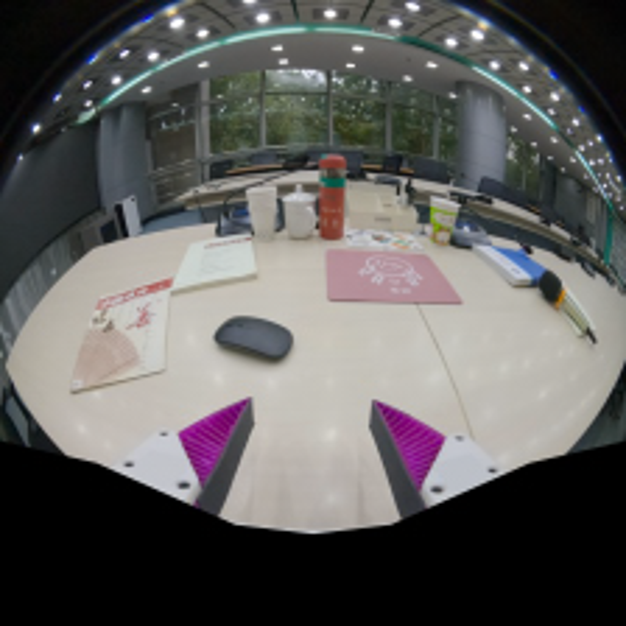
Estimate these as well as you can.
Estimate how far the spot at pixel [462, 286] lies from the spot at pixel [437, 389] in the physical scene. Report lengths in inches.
About 11.6 in.
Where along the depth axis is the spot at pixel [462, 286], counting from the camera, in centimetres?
About 45.0 cm from the camera.
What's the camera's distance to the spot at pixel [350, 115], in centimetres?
390.6 cm.
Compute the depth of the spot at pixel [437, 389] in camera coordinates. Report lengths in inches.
Around 10.3 in.
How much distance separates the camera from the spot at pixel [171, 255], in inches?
Around 23.4 in.
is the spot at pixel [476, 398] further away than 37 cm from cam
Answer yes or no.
No.
